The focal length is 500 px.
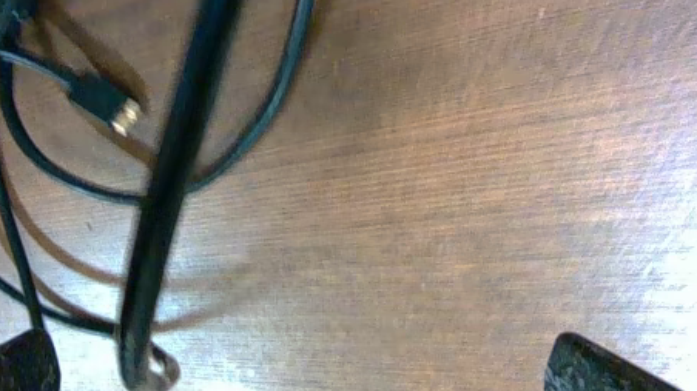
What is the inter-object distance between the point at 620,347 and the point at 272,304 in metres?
0.125

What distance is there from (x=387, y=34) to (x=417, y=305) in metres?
0.097

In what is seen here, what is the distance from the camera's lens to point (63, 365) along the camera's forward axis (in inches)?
10.29

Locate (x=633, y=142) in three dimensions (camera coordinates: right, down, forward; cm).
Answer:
(8.1, -1.5, 15.1)

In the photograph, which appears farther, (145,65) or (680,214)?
(145,65)

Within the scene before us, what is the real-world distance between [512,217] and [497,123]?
3.1cm

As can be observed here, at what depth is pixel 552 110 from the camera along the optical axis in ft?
0.505

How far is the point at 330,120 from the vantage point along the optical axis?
175 mm

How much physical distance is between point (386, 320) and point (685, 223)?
100 millimetres

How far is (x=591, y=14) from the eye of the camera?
144mm

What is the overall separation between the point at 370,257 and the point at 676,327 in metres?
0.097

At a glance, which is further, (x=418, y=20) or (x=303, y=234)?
(x=303, y=234)

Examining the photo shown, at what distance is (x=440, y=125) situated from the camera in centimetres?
16.5

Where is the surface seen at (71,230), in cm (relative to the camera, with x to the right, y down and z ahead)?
(-13.3, 1.7, 22.9)

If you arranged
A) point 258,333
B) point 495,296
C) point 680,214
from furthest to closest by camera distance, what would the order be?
point 258,333
point 495,296
point 680,214

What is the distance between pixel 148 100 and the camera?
194 mm

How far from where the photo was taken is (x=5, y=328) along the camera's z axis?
26.8 cm

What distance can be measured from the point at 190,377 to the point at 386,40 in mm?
178

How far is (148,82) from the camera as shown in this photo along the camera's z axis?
0.192m

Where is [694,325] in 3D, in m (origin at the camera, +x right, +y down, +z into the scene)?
(0.105, 0.039, 0.162)

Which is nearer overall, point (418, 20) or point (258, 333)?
point (418, 20)

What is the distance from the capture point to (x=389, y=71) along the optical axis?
16.4 centimetres

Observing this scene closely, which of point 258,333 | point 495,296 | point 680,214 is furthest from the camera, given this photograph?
point 258,333
